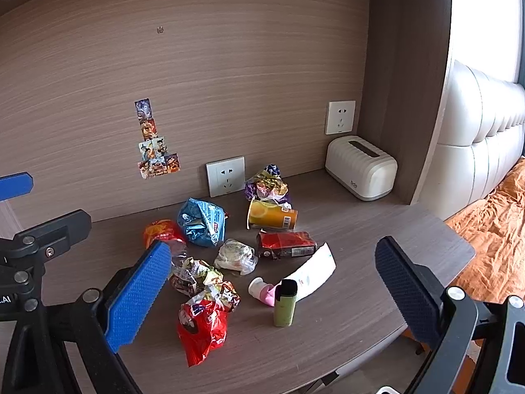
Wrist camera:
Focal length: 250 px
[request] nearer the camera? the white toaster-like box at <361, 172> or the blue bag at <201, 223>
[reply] the blue bag
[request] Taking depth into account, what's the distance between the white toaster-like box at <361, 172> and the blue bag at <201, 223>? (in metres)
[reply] 0.35 m
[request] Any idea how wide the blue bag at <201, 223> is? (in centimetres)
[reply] 9 cm
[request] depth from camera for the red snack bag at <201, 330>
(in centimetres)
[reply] 24 cm
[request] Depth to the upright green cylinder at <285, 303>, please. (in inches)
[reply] 11 in
